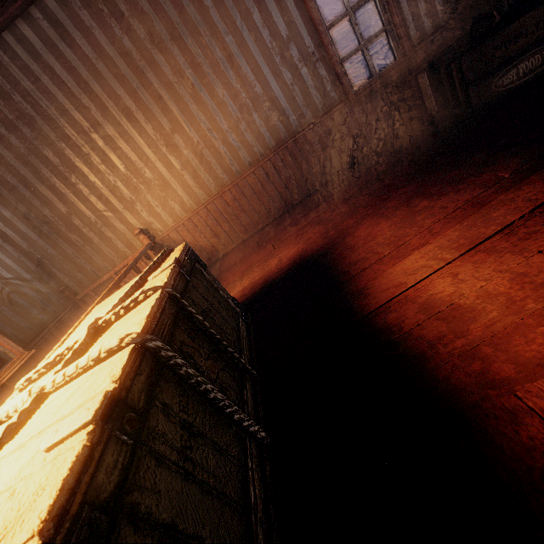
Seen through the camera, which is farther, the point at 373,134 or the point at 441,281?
the point at 373,134

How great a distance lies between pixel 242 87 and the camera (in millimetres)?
3787

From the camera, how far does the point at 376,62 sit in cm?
2081

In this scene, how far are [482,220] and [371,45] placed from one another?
84.9 feet

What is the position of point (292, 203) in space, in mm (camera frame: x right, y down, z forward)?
(344, -1129, 4488)

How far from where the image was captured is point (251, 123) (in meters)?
3.98

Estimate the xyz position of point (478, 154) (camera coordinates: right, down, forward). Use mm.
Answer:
(1815, -1032, 2385)

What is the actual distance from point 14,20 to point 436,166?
199 inches

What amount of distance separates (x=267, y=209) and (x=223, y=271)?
1.29m

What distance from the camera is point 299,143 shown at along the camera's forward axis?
414cm

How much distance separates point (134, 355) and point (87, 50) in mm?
4317

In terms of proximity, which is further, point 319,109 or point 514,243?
point 319,109

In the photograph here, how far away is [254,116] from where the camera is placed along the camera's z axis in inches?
156

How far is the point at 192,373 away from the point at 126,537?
53cm

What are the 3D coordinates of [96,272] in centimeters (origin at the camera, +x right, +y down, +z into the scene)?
(-292, 1, 453)

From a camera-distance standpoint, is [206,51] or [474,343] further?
[206,51]

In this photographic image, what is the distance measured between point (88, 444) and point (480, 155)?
3169mm

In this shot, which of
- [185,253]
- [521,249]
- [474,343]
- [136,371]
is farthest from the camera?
[185,253]

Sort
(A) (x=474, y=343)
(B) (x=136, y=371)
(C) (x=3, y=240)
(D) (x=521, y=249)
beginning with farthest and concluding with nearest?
(C) (x=3, y=240) > (D) (x=521, y=249) > (A) (x=474, y=343) > (B) (x=136, y=371)

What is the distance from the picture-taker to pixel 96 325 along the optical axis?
143 centimetres

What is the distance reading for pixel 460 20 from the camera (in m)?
3.62

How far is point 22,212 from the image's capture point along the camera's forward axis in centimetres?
402

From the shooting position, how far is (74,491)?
0.59 metres
